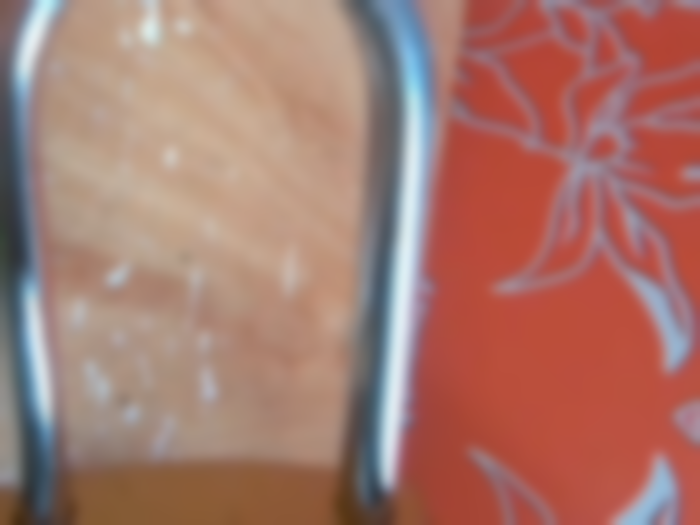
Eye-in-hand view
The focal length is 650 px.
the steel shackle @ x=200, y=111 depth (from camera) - 238 millimetres
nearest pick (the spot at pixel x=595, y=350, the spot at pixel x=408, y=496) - the spot at pixel x=408, y=496
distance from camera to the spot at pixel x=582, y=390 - 753 millimetres
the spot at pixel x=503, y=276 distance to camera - 787 millimetres
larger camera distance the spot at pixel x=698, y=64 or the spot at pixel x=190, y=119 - the spot at pixel x=698, y=64
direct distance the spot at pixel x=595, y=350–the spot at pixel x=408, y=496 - 702 millimetres
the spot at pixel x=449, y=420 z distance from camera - 777 millimetres
